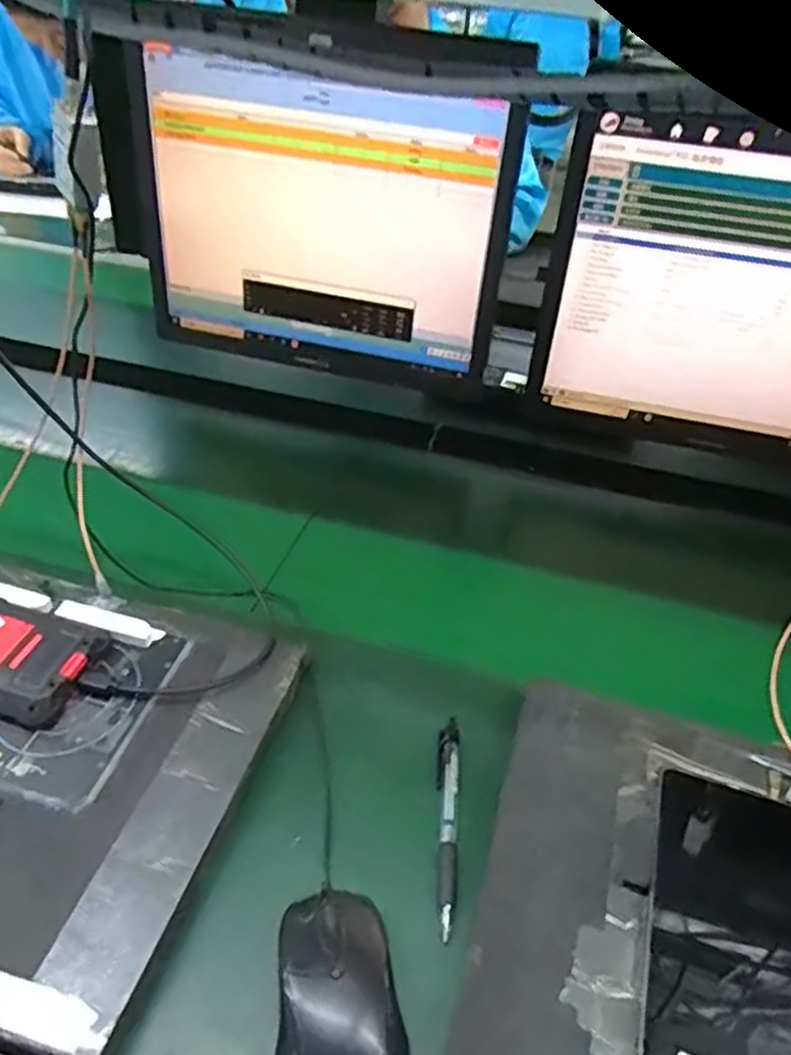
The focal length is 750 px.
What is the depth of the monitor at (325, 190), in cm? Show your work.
Edge pixels: (137, 187), (504, 251)
True span across the view ≈ 36.5 cm
Span in pixels = √((504 - 137)² + (251 - 187)²) = 373 px
Distance = focal length × true span / span in pixels = 750 × 36.5 / 373 = 73.4 cm
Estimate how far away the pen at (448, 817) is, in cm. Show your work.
Edge pixels: (448, 721), (448, 942)
True span across the view ≈ 13.7 cm
Span in pixels = 942 - 721 = 221 px
Distance = focal length × true span / span in pixels = 750 × 13.7 / 221 = 46.5 cm
